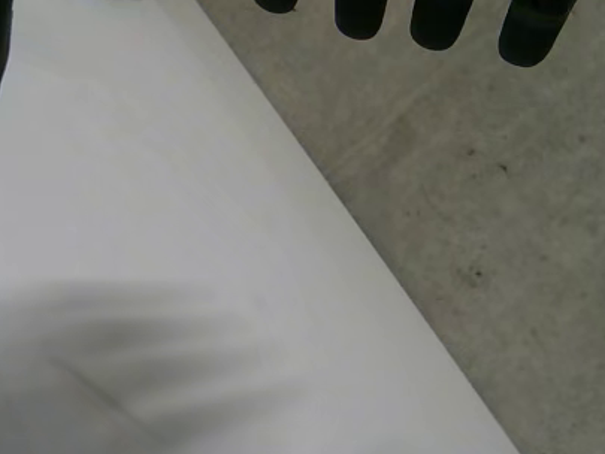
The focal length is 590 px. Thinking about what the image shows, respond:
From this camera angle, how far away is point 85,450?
198 millimetres

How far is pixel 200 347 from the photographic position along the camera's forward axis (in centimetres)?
29.1

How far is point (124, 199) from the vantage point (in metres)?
0.327

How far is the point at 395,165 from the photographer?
714 mm

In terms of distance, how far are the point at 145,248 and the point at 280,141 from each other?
409 mm

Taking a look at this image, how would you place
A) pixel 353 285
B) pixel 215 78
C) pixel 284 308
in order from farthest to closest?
pixel 215 78 > pixel 353 285 > pixel 284 308

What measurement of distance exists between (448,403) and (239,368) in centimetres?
29.9

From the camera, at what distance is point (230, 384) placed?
29.1 centimetres

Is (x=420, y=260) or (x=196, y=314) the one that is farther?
(x=420, y=260)

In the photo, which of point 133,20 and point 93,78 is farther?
point 133,20

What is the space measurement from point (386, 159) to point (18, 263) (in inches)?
21.37

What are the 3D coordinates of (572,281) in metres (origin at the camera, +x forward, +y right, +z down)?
(0.617, 0.273, 0.056)

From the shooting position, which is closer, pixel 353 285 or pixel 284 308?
pixel 284 308

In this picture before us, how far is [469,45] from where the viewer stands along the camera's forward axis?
2.256 feet

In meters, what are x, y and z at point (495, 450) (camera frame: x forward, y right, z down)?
(0.561, 0.180, 0.210)

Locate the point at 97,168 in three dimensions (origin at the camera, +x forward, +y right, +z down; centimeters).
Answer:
(32.5, -11.6, -3.3)

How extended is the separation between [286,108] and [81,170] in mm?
505

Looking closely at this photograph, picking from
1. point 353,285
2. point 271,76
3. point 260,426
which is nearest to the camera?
point 260,426

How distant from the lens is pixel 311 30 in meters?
0.784

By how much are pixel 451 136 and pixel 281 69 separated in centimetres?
25.2

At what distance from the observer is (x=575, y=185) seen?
0.624 metres

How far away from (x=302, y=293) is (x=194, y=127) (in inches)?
6.65

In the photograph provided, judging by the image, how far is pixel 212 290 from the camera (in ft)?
1.103
